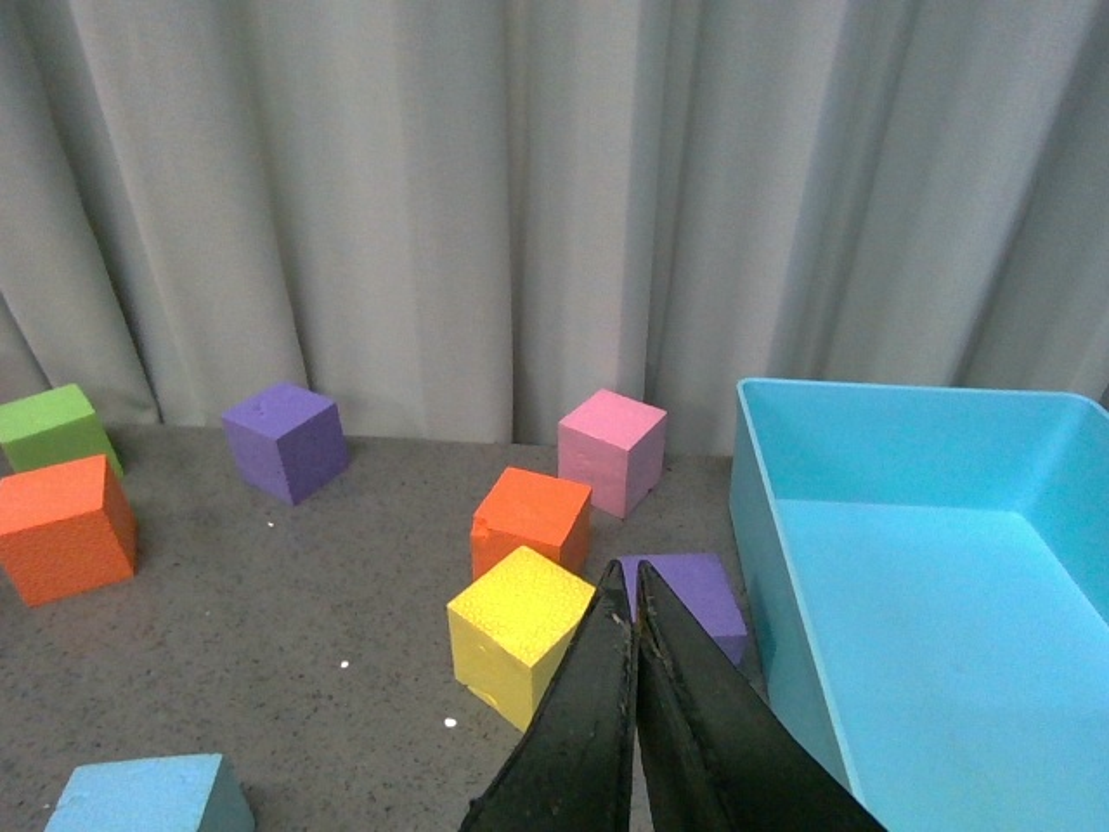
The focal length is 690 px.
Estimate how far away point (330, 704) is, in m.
0.372
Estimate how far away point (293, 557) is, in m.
0.470
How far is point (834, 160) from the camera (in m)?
0.481
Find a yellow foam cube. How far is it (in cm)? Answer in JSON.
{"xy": [520, 631], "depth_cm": 33.3}
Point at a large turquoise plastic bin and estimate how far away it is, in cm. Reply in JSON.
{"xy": [938, 574], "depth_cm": 45.7}
